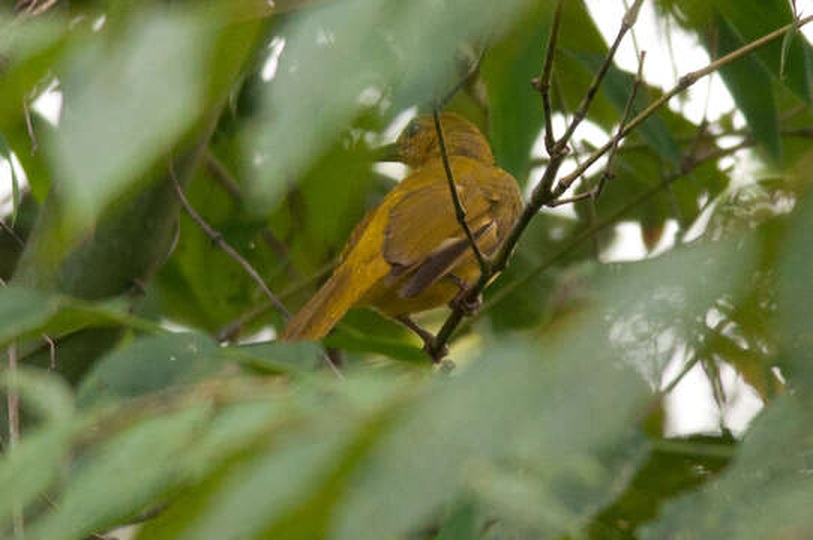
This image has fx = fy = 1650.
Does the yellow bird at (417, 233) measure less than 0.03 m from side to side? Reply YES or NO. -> NO
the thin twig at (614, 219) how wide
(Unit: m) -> 0.004 m
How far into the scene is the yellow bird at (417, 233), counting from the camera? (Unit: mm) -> 947 mm
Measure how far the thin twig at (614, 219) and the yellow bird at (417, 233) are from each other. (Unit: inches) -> 4.6 in
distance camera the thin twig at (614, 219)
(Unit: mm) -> 962 mm
